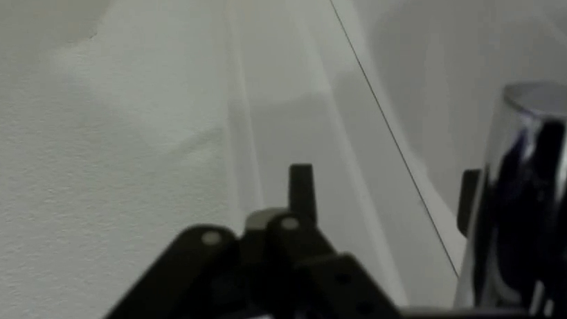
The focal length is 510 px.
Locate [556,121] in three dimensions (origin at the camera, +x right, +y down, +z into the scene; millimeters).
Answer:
(57, -8, 105)

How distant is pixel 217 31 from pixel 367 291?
21.70 inches

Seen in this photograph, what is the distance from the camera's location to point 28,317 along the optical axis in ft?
1.176

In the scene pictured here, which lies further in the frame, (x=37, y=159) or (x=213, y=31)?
(x=213, y=31)

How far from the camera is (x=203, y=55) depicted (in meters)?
0.578

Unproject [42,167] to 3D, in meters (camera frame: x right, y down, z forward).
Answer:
(-0.210, 0.007, 0.448)

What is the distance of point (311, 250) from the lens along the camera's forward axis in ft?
0.375

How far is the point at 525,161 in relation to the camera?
0.364 ft

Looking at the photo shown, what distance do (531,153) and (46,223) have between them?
1.275ft

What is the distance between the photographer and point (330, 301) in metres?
0.090

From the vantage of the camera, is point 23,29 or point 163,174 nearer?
point 163,174

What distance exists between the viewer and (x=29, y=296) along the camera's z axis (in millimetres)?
368

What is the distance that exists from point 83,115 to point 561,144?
0.465m

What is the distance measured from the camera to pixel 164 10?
2.094ft

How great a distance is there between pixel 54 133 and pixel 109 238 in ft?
0.444

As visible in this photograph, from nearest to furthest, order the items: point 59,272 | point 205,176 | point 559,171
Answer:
point 559,171
point 59,272
point 205,176

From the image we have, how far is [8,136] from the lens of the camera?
46.9cm

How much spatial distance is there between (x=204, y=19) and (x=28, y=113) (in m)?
0.240

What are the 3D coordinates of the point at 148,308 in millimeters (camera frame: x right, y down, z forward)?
(-25, 27, 95)

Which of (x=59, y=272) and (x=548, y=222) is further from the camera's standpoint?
(x=59, y=272)

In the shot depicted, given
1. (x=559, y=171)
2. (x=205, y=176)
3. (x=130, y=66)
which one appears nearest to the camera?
(x=559, y=171)

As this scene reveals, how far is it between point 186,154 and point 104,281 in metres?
0.138

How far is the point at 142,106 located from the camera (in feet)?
1.677
